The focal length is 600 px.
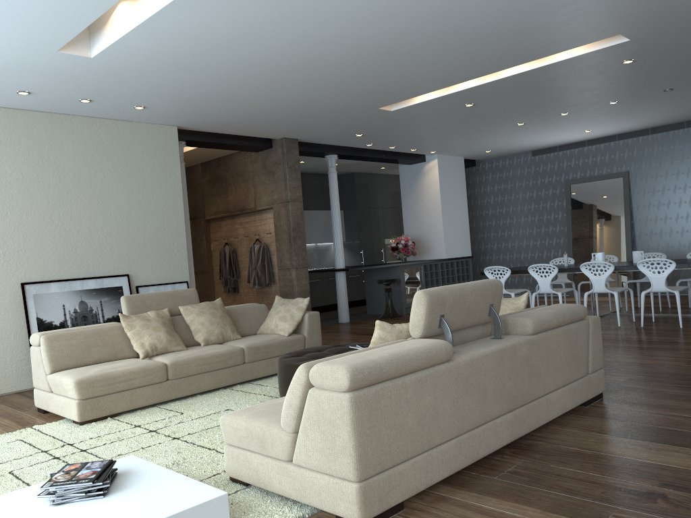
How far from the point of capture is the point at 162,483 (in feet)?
8.93

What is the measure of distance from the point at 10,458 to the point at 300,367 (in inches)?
94.9

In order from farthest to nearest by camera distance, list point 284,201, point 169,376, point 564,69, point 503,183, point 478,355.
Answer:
point 503,183 → point 284,201 → point 564,69 → point 169,376 → point 478,355

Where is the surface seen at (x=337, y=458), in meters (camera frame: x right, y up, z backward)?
(-0.03, -0.84, -2.52)

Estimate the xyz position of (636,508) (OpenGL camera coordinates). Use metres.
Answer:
(1.22, -1.05, -2.52)

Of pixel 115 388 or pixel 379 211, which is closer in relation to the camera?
pixel 115 388

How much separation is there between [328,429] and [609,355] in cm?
410

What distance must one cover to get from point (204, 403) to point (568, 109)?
21.7 feet

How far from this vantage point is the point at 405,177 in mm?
12334

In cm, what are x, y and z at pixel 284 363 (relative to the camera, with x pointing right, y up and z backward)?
(-48, -83, -471)

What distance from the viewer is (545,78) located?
270 inches

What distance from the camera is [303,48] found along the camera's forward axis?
17.3ft

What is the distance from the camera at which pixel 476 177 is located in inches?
521

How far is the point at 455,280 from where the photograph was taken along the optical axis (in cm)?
1208

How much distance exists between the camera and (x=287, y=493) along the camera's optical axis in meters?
2.78

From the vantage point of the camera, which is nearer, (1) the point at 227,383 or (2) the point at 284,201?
(1) the point at 227,383

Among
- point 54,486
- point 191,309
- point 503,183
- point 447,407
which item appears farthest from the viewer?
point 503,183

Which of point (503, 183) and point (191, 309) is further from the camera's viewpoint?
point (503, 183)

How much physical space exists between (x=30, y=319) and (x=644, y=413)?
19.0ft

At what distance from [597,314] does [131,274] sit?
6082 millimetres

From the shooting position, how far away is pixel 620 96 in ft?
26.5

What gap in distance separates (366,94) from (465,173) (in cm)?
696

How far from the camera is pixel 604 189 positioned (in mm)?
11267
